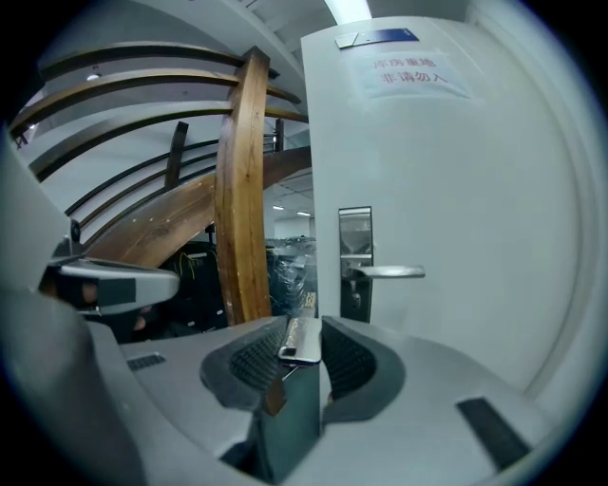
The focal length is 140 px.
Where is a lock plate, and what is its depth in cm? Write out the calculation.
Pixel: (355, 262)
Endpoints: (340, 264), (372, 264)
Size in the image = 372 - 340 = 32 px
True size: about 6.7 cm
Depth = focal length * true size / size in the image = 140 * 6.7 / 32 = 29.3 cm
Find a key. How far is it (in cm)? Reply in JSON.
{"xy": [302, 341], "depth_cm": 9.3}
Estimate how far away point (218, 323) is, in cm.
92.0
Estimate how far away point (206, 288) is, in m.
0.850
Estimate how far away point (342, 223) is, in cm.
29.6
